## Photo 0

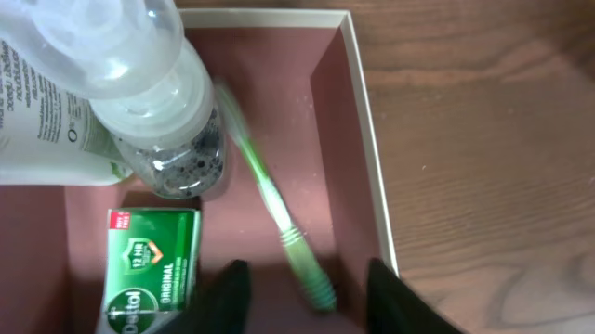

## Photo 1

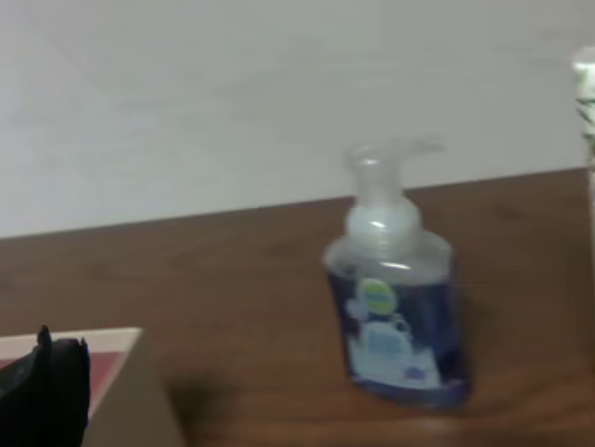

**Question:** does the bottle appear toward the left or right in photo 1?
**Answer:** right

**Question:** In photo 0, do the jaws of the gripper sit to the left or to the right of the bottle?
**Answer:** right

